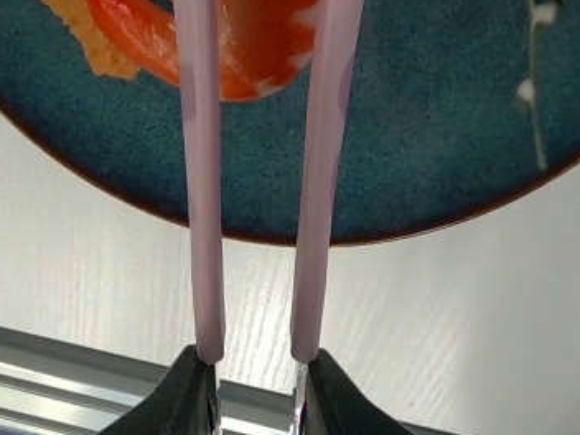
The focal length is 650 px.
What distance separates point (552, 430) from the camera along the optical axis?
294mm

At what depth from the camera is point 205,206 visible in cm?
12.0

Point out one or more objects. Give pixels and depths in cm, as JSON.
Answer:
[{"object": "plate", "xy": [440, 121], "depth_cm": 19.3}]

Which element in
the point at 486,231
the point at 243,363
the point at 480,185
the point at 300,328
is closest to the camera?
the point at 300,328

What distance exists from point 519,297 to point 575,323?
0.089 feet

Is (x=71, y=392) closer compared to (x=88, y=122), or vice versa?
(x=88, y=122)

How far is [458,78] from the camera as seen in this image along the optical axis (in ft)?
0.617

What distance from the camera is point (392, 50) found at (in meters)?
0.189

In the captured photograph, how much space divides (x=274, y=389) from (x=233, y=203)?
125 millimetres

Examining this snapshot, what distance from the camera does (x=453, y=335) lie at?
265 mm

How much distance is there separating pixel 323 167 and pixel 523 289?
166 mm

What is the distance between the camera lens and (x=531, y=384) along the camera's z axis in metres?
0.277

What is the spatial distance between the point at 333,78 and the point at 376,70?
0.096 metres

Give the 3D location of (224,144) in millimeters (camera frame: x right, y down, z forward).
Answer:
(-21, -23, 205)

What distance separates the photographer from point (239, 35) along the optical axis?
11.9cm

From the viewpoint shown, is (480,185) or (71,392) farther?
(71,392)

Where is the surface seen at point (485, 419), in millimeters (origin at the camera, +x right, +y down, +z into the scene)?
(90, 93, 294)

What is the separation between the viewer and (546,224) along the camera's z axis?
0.753ft
